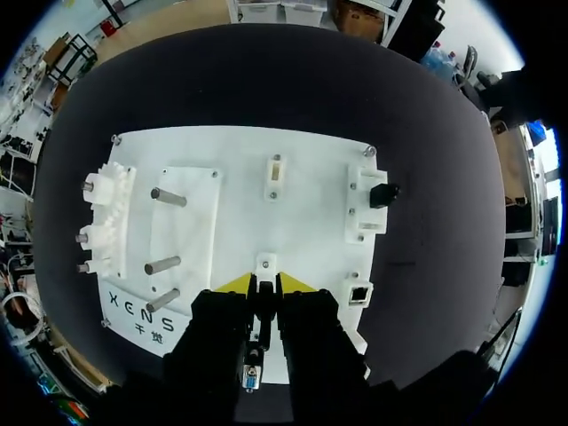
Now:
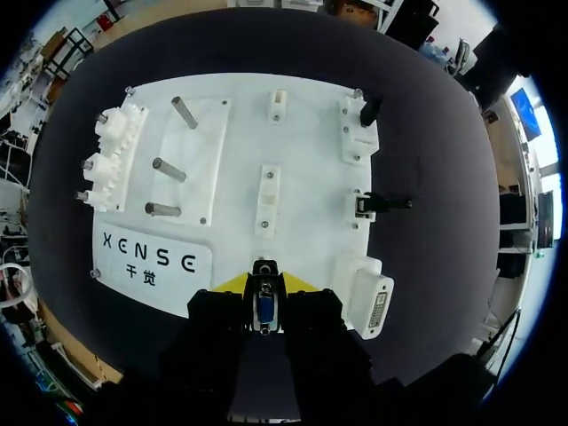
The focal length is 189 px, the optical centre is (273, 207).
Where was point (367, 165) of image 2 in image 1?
[371, 245]
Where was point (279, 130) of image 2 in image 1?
[276, 210]
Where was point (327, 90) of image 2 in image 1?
[333, 149]
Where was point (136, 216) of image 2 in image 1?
[138, 286]
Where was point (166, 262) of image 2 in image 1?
[171, 328]
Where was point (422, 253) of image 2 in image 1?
[418, 313]
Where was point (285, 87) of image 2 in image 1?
[283, 151]
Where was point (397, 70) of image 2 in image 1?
[412, 105]
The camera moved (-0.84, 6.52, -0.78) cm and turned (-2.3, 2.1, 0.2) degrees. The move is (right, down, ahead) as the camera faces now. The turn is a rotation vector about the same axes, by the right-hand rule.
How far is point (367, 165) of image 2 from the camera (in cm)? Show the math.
In image 1: (371, 245)
Lens distortion: too large to triangulate
Depth ≈ 15.8 cm
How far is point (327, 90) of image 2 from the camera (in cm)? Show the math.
In image 1: (333, 149)
Lens distortion: too large to triangulate
Depth ≈ 16.5 cm
